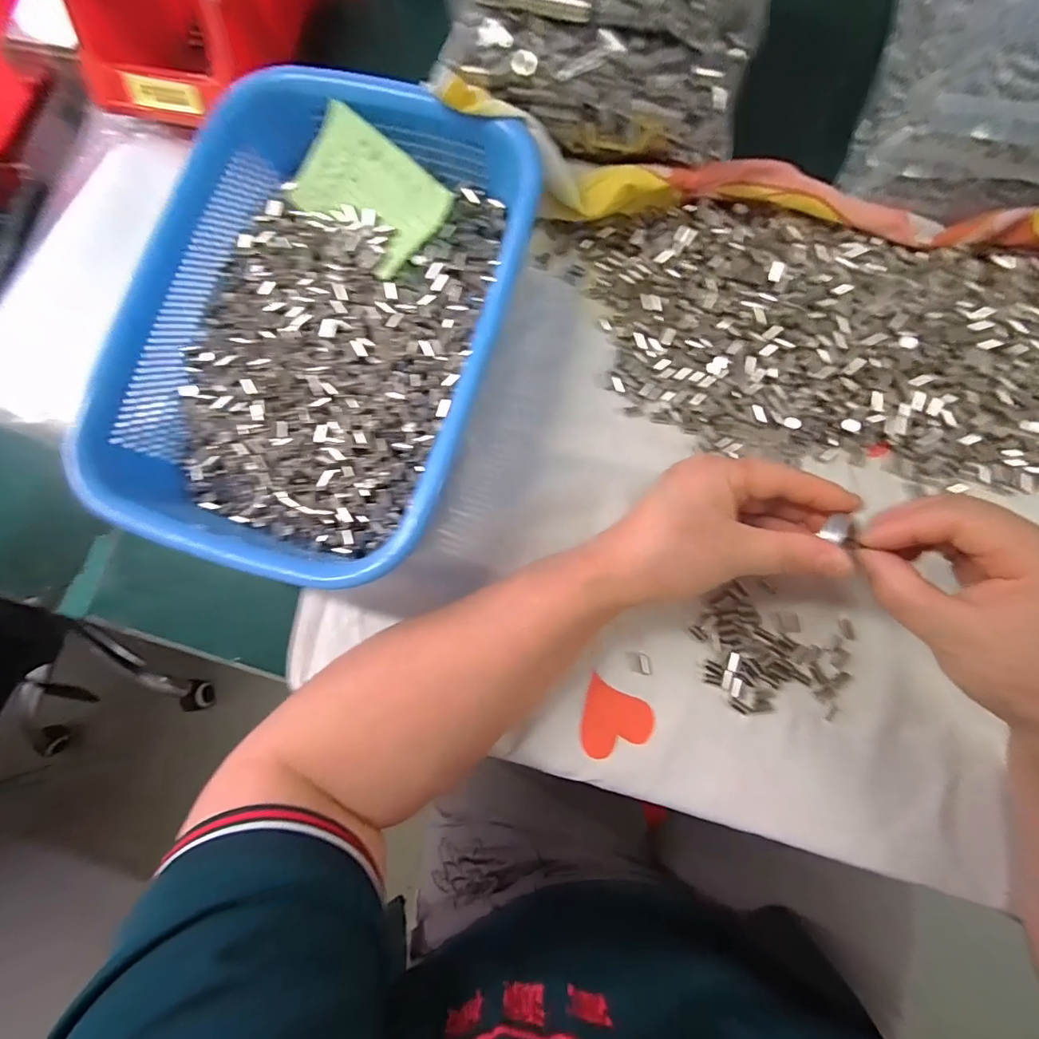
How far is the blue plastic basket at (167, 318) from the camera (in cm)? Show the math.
Edges: (402, 81), (225, 567)
Real size ~ 31.4 cm
Size in the image = sqrt((402 - 225)**2 + (567 - 81)**2) = 517 px
Focal length ~ 480 px
Depth = focal length * real size / size in the image = 480 * 31.4 / 517 = 29.2 cm
